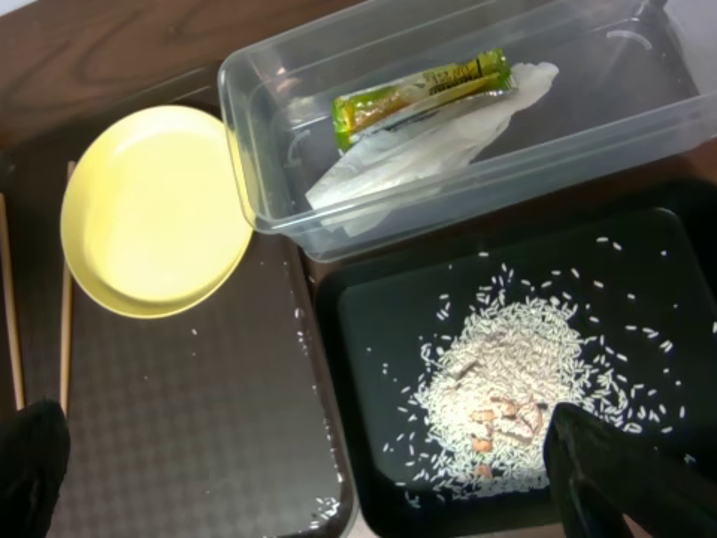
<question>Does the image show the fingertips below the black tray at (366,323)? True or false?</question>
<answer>True.</answer>
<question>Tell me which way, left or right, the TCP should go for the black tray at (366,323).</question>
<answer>right</answer>
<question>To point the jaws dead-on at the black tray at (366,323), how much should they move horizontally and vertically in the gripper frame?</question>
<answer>Right: 1.9 inches, down: 4.8 inches.</answer>
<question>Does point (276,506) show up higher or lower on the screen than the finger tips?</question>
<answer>Lower.</answer>
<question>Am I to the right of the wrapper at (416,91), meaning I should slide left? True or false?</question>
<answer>False.</answer>
